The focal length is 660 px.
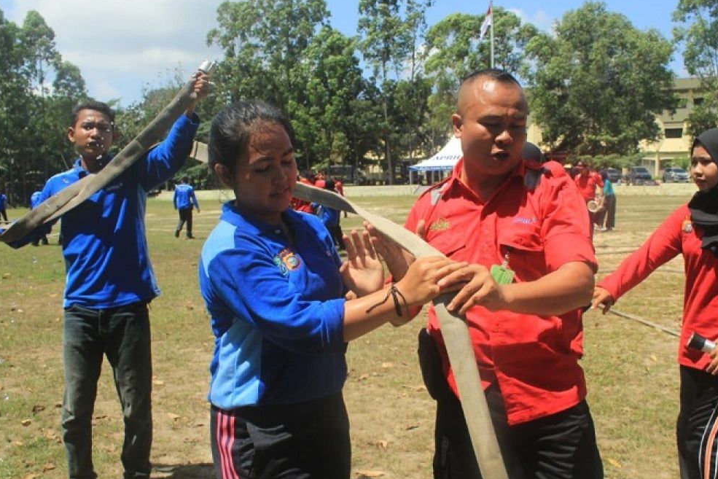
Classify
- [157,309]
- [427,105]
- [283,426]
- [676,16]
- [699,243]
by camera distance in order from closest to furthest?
[283,426] → [699,243] → [157,309] → [676,16] → [427,105]

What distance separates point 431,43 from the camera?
54.8 metres

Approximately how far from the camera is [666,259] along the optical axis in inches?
133

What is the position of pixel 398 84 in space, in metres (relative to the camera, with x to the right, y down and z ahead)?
(3.24, -12.66, 54.33)

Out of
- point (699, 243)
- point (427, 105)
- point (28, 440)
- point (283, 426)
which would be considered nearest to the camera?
point (283, 426)

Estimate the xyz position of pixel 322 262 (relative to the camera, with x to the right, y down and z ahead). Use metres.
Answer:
(-0.12, 0.08, 2.18)

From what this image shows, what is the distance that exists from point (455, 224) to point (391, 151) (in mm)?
53805

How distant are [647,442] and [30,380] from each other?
5387mm

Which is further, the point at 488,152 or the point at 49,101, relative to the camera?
the point at 49,101

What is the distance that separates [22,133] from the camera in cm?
5031

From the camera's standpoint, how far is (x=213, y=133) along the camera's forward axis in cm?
209

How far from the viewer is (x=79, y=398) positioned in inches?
149

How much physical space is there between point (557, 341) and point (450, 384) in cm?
43

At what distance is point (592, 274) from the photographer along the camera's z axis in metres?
2.02

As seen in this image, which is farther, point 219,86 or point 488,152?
point 219,86

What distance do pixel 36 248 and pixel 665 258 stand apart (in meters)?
18.2

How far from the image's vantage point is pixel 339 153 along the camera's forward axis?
5338 centimetres

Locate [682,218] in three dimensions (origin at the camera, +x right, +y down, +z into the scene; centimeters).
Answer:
(165, -11, 332)

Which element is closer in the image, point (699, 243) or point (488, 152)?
point (488, 152)

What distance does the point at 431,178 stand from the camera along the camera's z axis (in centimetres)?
5560

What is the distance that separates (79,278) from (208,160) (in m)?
1.98

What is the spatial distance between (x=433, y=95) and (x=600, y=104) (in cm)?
1286

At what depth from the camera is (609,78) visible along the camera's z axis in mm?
50617
